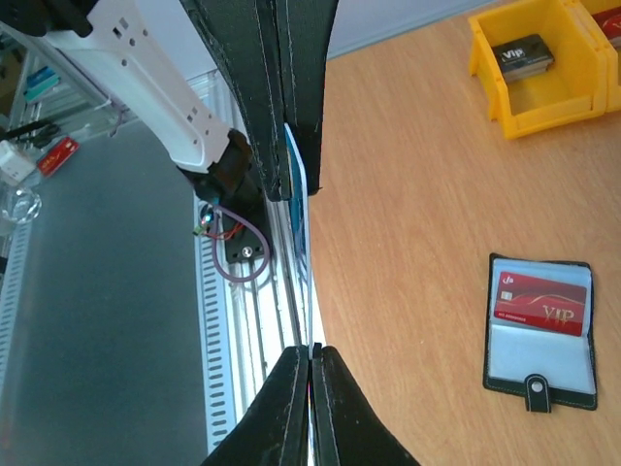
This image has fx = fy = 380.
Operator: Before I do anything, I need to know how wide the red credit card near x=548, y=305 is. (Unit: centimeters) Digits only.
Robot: 5.3
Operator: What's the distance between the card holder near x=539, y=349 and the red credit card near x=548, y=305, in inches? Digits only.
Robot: 1.9
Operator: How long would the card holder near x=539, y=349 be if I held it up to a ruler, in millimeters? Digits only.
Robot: 159
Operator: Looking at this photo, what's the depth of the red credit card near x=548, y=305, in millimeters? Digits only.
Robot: 415
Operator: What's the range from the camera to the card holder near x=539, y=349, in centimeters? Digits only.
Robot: 40.5
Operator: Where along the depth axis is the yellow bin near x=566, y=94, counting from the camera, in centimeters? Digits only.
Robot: 52.1
